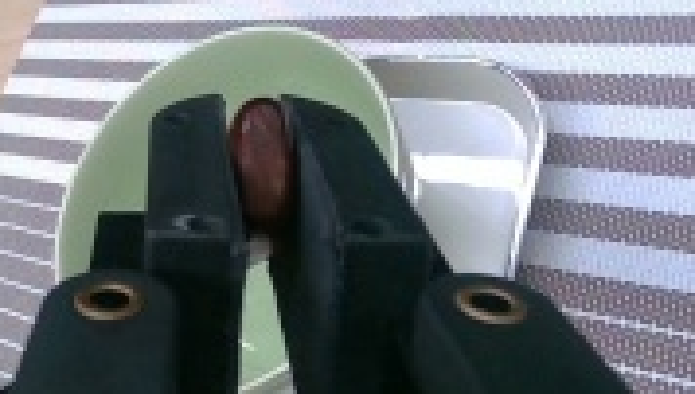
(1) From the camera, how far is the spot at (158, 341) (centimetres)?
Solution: I'd estimate 6.5 centimetres.
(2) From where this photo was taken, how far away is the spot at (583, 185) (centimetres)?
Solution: 28.7 centimetres from the camera.
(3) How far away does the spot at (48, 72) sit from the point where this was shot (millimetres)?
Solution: Maybe 428 millimetres.
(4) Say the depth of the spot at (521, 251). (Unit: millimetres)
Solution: Looks like 287 millimetres.
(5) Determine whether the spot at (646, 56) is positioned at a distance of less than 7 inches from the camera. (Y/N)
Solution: N
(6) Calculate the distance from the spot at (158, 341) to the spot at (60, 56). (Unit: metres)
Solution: It's about 0.398 metres.
